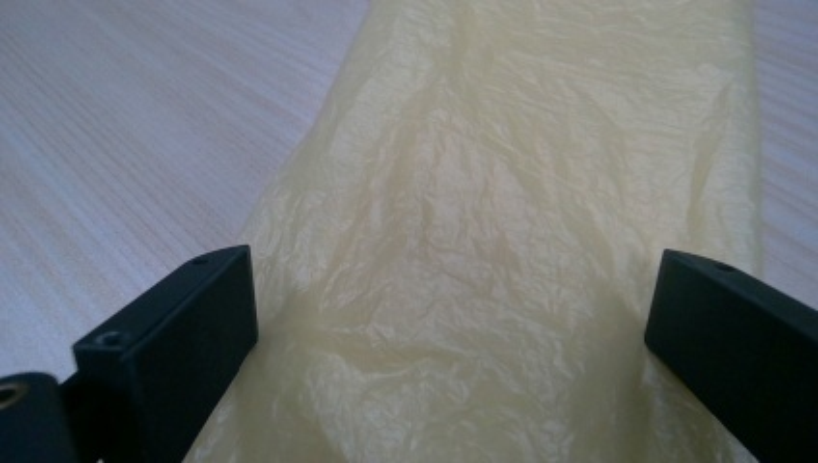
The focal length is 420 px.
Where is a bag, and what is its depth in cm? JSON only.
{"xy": [502, 240], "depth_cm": 11.0}
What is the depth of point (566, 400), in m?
0.093
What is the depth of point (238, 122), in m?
0.126
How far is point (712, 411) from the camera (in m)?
0.071
